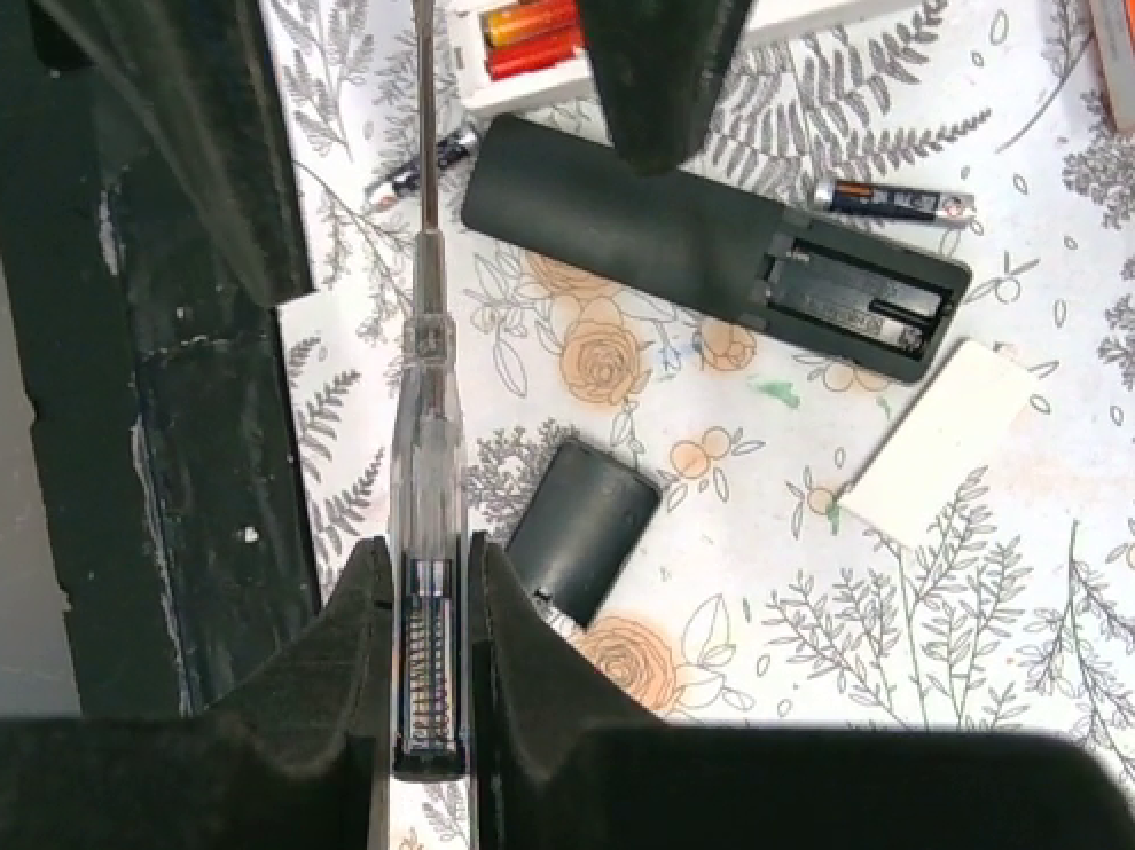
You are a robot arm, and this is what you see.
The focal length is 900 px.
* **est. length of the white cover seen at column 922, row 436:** 6 cm
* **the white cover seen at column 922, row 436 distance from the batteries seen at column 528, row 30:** 17 cm
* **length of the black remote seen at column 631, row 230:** 15 cm
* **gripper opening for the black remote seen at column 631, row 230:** 4 cm
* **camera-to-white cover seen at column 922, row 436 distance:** 27 cm
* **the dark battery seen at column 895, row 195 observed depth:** 25 cm
